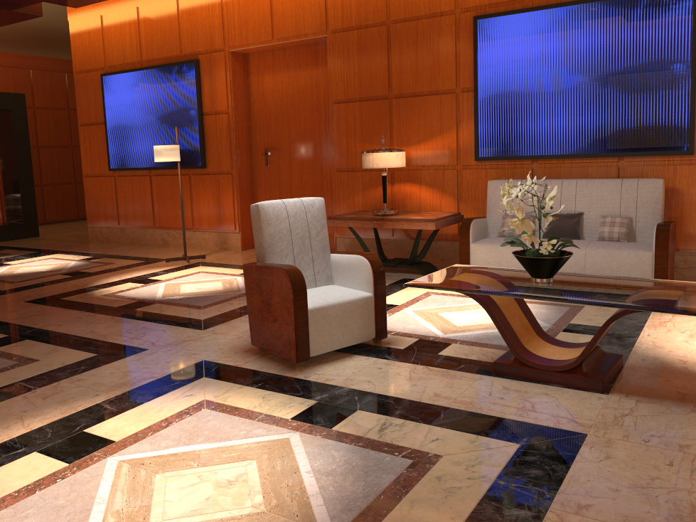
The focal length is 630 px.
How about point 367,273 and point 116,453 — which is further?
point 367,273

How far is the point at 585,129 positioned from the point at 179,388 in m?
4.43

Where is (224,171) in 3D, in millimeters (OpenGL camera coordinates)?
(-1672, 1215, -8462)

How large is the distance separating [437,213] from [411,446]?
13.3 feet

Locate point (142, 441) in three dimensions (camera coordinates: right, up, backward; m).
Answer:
(-0.92, -0.81, -2.86)

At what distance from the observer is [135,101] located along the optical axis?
905cm

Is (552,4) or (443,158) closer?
(552,4)

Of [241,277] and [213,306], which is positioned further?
[241,277]

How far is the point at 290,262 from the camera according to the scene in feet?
13.5

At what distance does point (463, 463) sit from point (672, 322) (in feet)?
8.60

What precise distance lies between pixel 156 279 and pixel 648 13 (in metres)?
5.39

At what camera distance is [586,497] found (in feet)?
7.50

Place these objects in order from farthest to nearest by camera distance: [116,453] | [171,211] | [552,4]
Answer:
[171,211] > [552,4] > [116,453]

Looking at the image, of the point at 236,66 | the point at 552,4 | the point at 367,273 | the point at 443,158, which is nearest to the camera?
the point at 367,273

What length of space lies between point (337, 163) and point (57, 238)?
19.5 feet

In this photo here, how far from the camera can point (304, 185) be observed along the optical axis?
324 inches

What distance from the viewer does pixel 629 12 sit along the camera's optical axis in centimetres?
556

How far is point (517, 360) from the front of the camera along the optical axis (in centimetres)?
349

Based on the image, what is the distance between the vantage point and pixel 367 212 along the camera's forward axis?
6956mm

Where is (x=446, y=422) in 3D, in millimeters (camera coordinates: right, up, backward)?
(458, -745, -2951)

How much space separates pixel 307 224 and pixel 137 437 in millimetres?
1800

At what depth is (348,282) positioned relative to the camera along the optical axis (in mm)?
4232

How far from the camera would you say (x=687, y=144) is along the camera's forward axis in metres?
5.50
